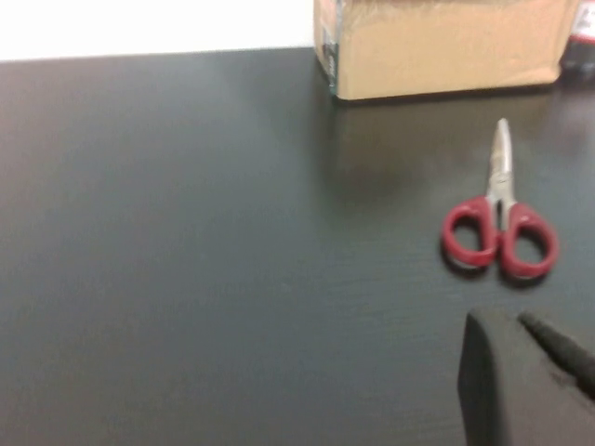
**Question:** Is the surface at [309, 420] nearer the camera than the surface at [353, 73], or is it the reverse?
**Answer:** the surface at [309, 420]

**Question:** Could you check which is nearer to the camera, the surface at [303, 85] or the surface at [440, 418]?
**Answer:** the surface at [440, 418]

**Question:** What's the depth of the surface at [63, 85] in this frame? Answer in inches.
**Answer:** approximately 19.0 inches

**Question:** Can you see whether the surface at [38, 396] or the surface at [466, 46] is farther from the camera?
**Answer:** the surface at [466, 46]

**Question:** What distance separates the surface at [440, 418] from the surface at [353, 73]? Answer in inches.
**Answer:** approximately 11.6 inches

